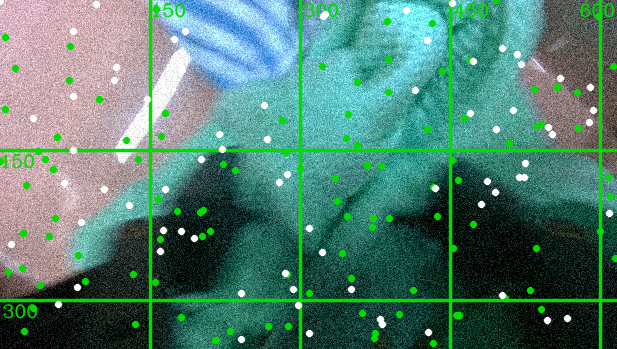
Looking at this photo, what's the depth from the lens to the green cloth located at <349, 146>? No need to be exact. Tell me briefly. Estimated at 8 centimeters.
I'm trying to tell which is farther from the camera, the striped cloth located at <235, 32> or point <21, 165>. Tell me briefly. I think point <21, 165>.
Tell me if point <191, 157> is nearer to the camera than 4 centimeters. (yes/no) no
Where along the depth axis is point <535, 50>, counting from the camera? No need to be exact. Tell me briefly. Around 9 centimeters.
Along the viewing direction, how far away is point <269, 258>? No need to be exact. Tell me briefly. 9 centimeters or so.
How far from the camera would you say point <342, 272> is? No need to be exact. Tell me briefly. Point <342, 272> sits about 8 centimeters away.
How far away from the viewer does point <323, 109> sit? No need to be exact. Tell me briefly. It's 8 centimeters away.
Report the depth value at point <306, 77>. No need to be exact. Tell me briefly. It's roughly 8 centimeters from the lens.
